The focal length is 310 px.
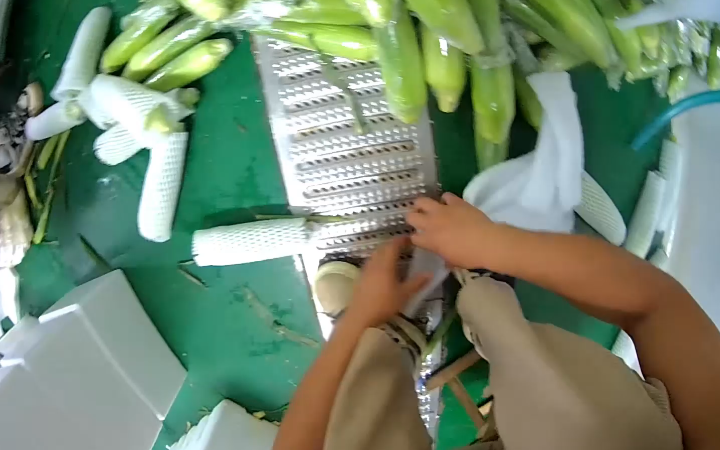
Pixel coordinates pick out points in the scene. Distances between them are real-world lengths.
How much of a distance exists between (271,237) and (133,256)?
0.372 meters

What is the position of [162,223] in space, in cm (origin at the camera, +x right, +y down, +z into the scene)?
(-35.4, -0.6, 47.4)

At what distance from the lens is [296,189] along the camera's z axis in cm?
50.8

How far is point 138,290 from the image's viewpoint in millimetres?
585

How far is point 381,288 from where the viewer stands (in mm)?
425

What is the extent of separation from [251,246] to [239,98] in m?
0.252

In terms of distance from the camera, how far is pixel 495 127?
38.3 centimetres

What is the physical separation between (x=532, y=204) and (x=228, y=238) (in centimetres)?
48.7

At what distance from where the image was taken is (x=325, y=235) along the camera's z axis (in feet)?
1.721

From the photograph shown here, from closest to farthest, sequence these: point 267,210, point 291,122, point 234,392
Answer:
point 291,122 < point 267,210 < point 234,392

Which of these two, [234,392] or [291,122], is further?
[234,392]

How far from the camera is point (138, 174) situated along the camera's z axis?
494 millimetres

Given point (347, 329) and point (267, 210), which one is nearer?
point (347, 329)

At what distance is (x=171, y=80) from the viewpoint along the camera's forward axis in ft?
1.272

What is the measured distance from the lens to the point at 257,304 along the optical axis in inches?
23.24

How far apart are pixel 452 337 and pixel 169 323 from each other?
66.2 cm

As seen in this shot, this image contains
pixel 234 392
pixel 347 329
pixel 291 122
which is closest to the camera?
pixel 347 329

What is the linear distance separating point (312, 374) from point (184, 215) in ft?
1.296

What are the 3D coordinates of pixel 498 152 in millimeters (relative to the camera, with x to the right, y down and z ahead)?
(215, -114, 436)

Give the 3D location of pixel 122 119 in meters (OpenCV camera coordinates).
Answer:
(-0.376, -0.179, 0.369)

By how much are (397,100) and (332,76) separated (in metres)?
0.111

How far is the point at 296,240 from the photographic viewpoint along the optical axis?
1.588 feet
